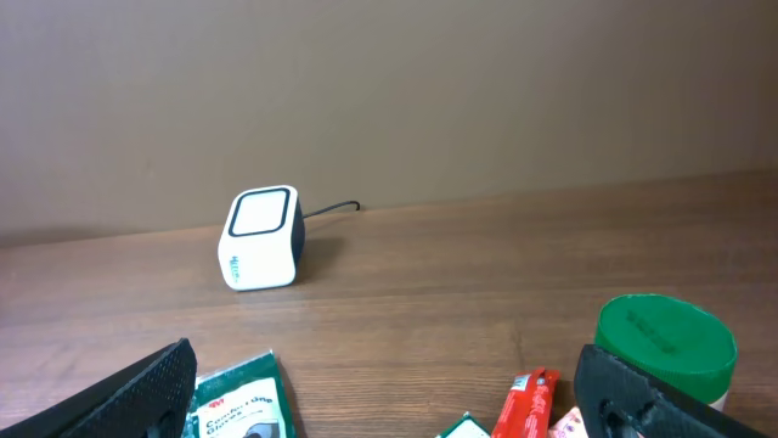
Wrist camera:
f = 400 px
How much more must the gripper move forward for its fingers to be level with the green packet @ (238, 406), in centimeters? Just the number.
13.5
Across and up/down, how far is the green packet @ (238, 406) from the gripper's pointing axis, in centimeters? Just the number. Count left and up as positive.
11.0, -17.8
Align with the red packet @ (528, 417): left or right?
right
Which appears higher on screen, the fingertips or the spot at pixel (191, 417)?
the fingertips
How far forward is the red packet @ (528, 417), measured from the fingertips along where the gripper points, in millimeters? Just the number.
101
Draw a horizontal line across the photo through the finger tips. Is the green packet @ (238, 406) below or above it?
below
